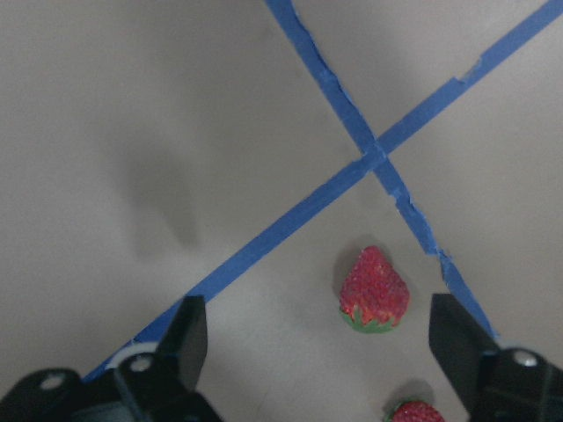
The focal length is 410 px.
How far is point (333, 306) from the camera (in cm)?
20.2
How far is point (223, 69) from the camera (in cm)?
16.8
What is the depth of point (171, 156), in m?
0.169
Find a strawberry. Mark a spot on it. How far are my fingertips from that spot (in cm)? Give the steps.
Where the fingertips would meet: pixel (317, 309), depth ~ 15.9 cm
Strawberry: pixel (374, 294), depth ~ 17.8 cm
Ahead = object depth - fingertip depth = 17.8 - 15.9 = 1.9 cm
Right of the fingertips ~ 2.6 cm
Down from the fingertips ~ -0.2 cm
Straight-line distance = sqrt(ahead**2 + right**2 + down**2) = sqrt(1.9**2 + 2.6**2 + (-0.2)**2) = 3.2 cm
